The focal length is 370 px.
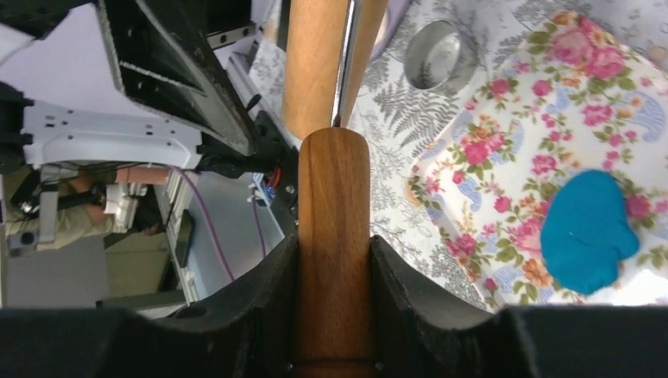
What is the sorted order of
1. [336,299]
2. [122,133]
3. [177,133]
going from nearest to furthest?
[336,299], [122,133], [177,133]

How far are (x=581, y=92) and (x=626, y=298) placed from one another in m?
0.16

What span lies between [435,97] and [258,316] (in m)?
0.38

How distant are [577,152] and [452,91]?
0.14 m

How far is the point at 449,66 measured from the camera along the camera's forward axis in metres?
0.40

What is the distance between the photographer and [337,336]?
0.10m

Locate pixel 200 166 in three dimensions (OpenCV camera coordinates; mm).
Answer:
(-195, -32, 547)

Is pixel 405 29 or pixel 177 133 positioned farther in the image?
pixel 177 133

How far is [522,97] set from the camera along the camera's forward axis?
0.34 meters

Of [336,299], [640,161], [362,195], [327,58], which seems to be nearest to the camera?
[336,299]

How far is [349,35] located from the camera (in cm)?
14.6

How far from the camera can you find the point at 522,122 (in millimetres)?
336

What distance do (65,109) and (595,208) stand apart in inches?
22.40

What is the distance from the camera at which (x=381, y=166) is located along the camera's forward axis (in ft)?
1.53

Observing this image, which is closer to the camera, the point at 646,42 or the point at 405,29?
the point at 646,42

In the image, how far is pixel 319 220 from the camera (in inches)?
4.92

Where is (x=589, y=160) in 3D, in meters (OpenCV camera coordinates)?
(0.204, -0.022, 0.293)

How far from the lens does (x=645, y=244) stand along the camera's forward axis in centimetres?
26.3

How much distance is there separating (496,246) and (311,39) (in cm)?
27.5

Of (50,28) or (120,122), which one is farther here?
(120,122)

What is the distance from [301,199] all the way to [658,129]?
278 mm

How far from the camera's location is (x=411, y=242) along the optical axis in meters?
0.43

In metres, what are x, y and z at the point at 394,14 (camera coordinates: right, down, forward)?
(0.074, -0.211, 0.451)
